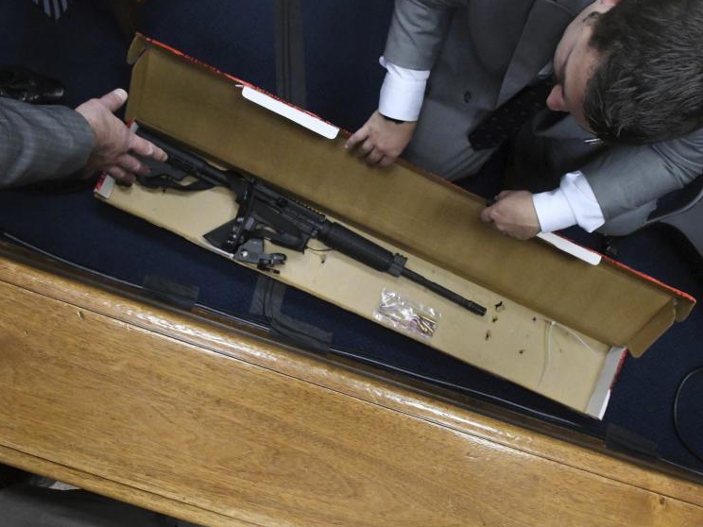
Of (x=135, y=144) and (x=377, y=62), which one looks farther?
(x=377, y=62)

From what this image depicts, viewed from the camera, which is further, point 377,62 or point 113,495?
point 377,62

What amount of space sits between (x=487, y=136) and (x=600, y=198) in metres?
0.25

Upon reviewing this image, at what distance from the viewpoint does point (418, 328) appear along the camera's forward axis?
1.26 metres

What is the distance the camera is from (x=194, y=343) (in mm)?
664

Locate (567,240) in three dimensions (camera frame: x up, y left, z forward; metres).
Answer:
(0.04, -0.42, 1.09)

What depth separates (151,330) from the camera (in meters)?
0.66

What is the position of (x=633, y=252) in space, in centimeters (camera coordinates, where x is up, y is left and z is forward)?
(3, -76, 150)

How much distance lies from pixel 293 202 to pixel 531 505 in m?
0.75

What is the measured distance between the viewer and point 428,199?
117 cm

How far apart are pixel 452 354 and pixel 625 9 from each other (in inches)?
32.0

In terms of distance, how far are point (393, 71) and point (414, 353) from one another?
70 cm

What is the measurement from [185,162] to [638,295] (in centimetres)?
95

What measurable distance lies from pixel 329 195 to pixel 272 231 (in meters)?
0.15

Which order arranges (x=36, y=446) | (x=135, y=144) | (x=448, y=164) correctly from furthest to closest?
(x=448, y=164), (x=135, y=144), (x=36, y=446)

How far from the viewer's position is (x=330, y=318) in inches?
54.8

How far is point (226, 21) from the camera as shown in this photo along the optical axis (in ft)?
4.83

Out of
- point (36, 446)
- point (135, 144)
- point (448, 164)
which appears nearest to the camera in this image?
point (36, 446)

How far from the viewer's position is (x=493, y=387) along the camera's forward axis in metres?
1.42

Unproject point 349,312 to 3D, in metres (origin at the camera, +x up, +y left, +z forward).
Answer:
(-0.12, 0.00, 1.40)

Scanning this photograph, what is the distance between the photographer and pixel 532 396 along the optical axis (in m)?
1.41

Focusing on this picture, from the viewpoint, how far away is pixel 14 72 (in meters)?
1.31

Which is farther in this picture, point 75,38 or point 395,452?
point 75,38
